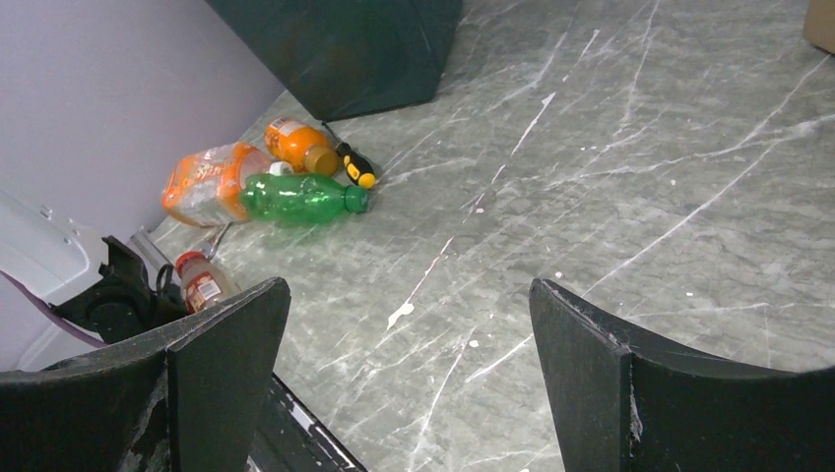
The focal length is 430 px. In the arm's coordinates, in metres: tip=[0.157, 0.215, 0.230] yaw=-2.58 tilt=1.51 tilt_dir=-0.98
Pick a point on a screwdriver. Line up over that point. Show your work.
Screwdriver: pixel (357, 166)
Going straight down, the gripper lands at: (544, 423)
Error right in the image ≈ -0.172 m
Error up in the image ≈ 0.305 m
Image right, in the arm's axes = (cos(yaw), sin(yaw)) = (cos(-2.58), sin(-2.58)) = (-0.846, -0.533)
Image up, in the arm's axes = (-sin(yaw), cos(yaw)) = (0.533, -0.846)
Move = error right × image right + error up × image up = -0.172 × (-0.846, -0.533) + 0.305 × (0.533, -0.846) = (0.308, -0.166) m
New position = tip + move = (0.157, 0.215) + (0.308, -0.166) = (0.465, 0.049) m
Length of the move = √(0.308² + (-0.166)²) = 0.350 m
Lined up to begin with (within 0.02 m)? 0.350 ≥ 0.02, so no
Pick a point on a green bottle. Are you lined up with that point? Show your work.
Green bottle: pixel (305, 199)
Going straight down, the gripper lands at: (544, 423)
Error right in the image ≈ -0.231 m
Error up in the image ≈ 0.264 m
Image right, in the arm's axes = (cos(yaw), sin(yaw)) = (cos(-2.58), sin(-2.58)) = (-0.846, -0.533)
Image up, in the arm's axes = (-sin(yaw), cos(yaw)) = (0.533, -0.846)
Move = error right × image right + error up × image up = -0.231 × (-0.846, -0.533) + 0.264 × (0.533, -0.846) = (0.336, -0.100) m
New position = tip + move = (0.157, 0.215) + (0.336, -0.100) = (0.493, 0.115) m
Length of the move = √(0.336² + (-0.100)²) = 0.351 m
Lined up (within 0.02 m)? 0.351 ≥ 0.02, so no
